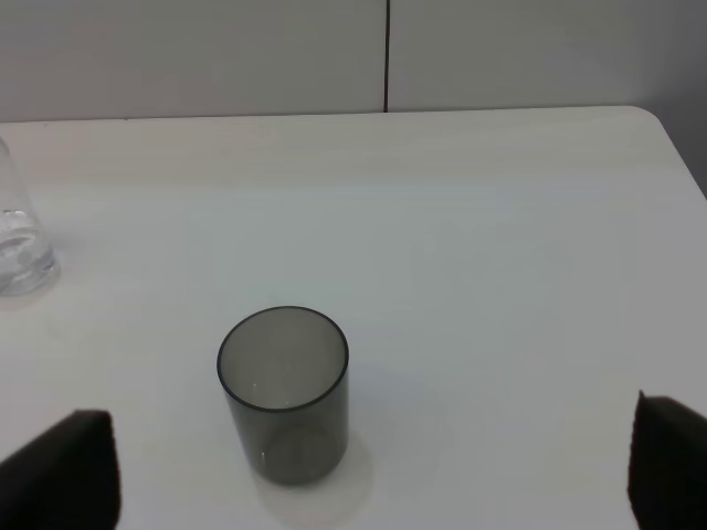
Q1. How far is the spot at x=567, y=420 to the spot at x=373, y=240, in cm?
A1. around 21.1 centimetres

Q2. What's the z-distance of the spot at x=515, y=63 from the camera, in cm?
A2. around 65.7 centimetres

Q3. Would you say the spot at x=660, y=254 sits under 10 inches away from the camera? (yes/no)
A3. no

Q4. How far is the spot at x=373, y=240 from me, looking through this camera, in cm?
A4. around 55.3 centimetres

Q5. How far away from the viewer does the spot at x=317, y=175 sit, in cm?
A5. around 61.8 centimetres

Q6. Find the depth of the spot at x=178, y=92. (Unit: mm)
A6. around 667 millimetres

